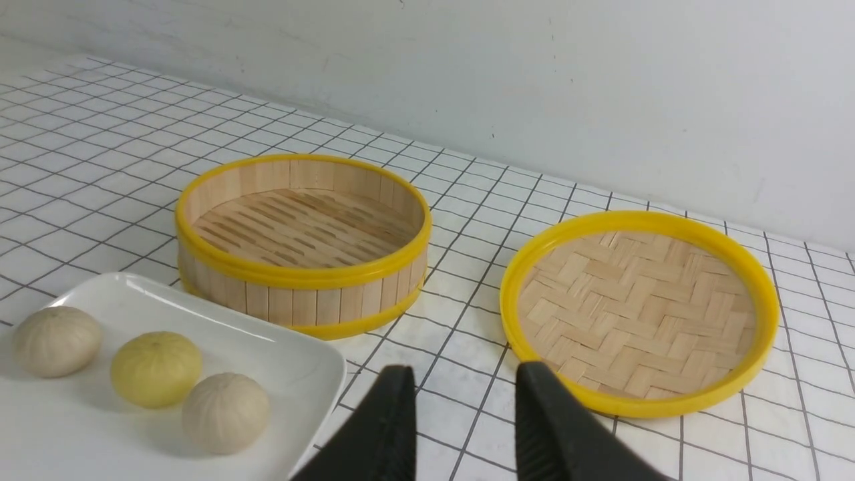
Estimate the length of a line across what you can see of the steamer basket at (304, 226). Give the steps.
Physical size ≈ 21.3 cm
Edge pixels: (175, 217), (426, 267)
Size in pixels = √((426 − 175)² + (267 − 217)²) = 256 px
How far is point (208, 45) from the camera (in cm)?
96.4
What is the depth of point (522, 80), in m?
0.799
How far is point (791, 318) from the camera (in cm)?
60.6
